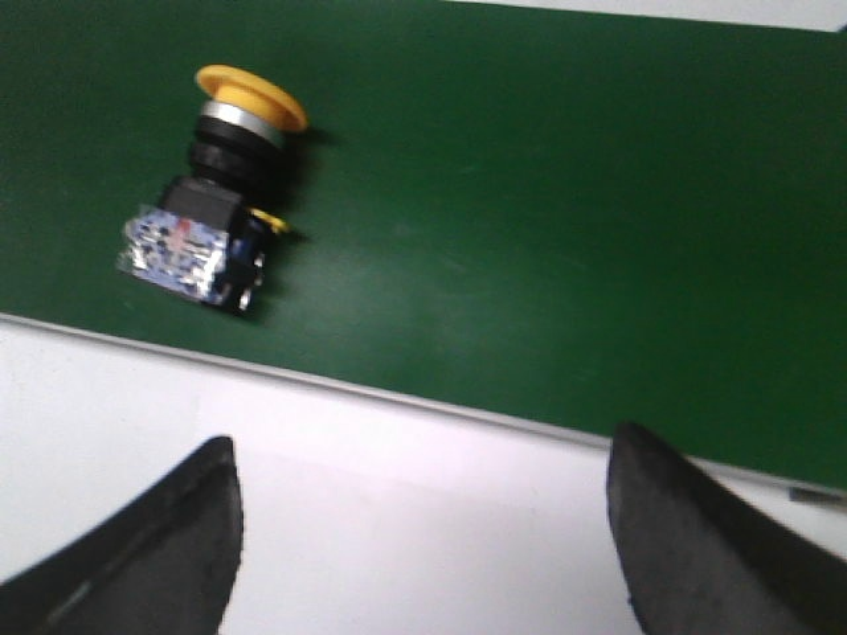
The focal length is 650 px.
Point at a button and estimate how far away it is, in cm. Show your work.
Location: (212, 225)
Endpoints: (177, 292), (274, 85)
Span in pixels = sqrt((274 - 177)**2 + (292 - 85)**2) = 229 px
Physical span ~ 7.6 cm
Depth = focal length * physical span / span in pixels = 650 * 7.6 / 229 = 21.6 cm
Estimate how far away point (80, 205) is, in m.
0.255
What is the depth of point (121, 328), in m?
0.240
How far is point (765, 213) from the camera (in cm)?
21.7
